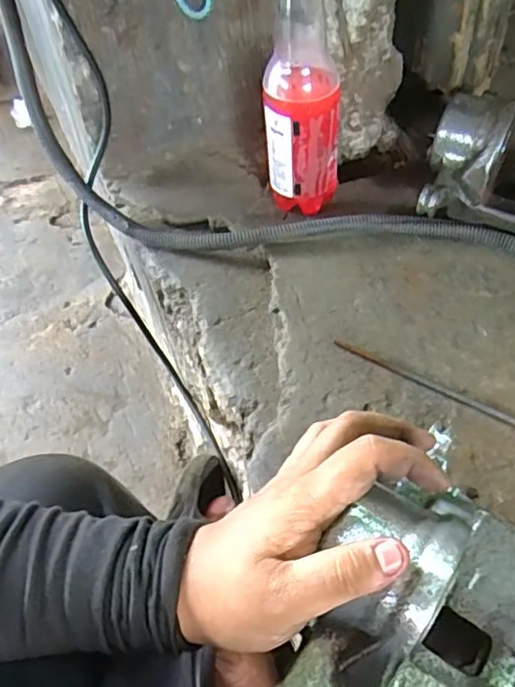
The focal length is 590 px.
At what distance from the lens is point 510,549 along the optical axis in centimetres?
29.1

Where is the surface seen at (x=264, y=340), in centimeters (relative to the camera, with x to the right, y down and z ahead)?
(0.5, -0.2, 43.9)

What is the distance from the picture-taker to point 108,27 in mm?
475

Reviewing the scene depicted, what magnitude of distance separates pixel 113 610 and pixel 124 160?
0.42m

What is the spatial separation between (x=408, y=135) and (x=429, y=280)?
211 mm

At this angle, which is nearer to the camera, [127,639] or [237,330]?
[127,639]

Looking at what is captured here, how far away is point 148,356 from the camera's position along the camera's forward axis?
28.04 inches

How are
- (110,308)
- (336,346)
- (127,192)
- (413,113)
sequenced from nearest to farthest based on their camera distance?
(336,346), (127,192), (413,113), (110,308)

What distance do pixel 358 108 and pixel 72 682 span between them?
0.50 metres

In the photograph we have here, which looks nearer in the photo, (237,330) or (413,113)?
(237,330)

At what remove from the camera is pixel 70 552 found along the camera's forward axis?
0.27 m

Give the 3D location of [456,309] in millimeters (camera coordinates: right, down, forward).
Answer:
(147, -25, 434)

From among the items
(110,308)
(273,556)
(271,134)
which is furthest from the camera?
(110,308)

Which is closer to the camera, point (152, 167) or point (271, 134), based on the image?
point (271, 134)

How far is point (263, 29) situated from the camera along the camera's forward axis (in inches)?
20.06

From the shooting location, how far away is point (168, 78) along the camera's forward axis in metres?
0.52

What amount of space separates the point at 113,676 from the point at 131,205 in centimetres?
39.0

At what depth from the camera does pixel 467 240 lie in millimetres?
472

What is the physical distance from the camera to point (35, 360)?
0.72 metres

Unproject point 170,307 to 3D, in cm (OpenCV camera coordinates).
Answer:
(-7.2, -3.0, 49.9)

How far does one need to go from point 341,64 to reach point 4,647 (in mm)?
480

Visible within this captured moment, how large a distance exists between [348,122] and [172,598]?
45.5cm

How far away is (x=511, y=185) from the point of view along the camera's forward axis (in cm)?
50.9
